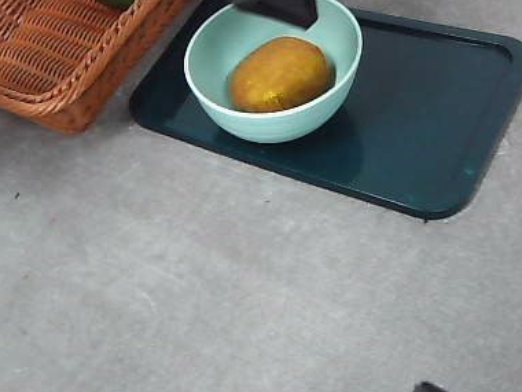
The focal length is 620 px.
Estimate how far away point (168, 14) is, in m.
0.530
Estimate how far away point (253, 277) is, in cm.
40.6
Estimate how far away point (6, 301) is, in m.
0.440
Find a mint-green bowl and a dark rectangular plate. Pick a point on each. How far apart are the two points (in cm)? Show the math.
Mint-green bowl: pixel (232, 33), depth ≈ 45.7 cm
Dark rectangular plate: pixel (410, 143), depth ≈ 42.6 cm
Gap in the image plane ≈ 14.7 cm
Depth gap = 45.7 − 42.6 = 3.1 cm
Distance = √(gap in the image plane² + depth gap²) = √(14.7² + 3.1²) = 15.0 cm
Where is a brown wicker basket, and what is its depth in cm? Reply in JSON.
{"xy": [18, 36], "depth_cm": 57.5}
